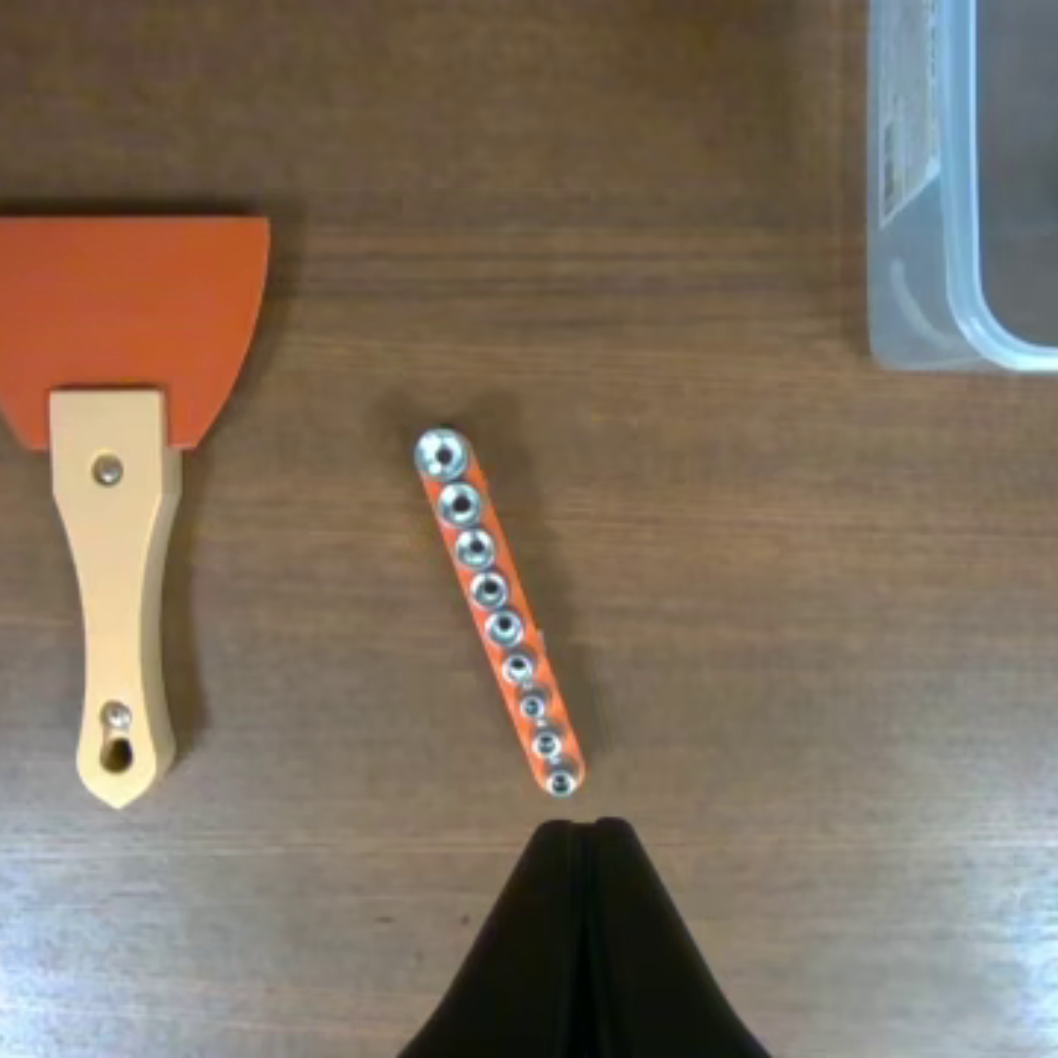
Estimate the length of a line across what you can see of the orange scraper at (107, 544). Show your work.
Physical span ≈ 17.9 cm
Endpoints: (107, 218), (107, 800)
Apparent span = 800 - 218 = 582 px
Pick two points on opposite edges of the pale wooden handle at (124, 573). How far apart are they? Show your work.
Physical span ≈ 12.3 cm
Endpoints: (110, 393), (143, 791)
Apparent span = √((143 - 110)² + (791 - 393)²) = 399 px
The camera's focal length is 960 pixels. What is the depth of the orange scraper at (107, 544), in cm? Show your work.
Depth = focal length × physical span / apparent span = 960 × 17.9 / 582 = 29.5 cm
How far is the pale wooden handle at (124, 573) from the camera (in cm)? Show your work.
Depth = focal length × physical span / apparent span = 960 × 12.3 / 399 = 29.6 cm
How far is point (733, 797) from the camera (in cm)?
31.6
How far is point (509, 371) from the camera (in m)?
0.308
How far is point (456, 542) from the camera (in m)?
0.293
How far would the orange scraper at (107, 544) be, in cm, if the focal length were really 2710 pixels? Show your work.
Depth = focal length × physical span / apparent span = 2710 × 17.9 / 582 = 83.3 cm
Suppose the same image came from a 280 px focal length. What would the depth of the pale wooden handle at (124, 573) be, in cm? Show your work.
Depth = focal length × physical span / apparent span = 280 × 12.3 / 399 = 8.6 cm
